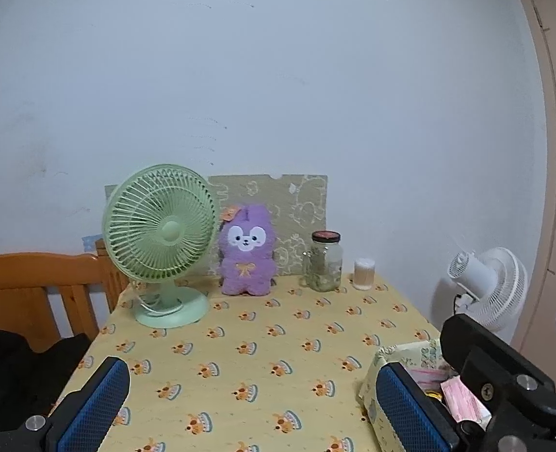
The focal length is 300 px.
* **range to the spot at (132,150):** 69.0 cm
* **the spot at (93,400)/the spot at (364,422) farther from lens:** the spot at (364,422)
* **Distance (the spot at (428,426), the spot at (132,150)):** 79.3 cm
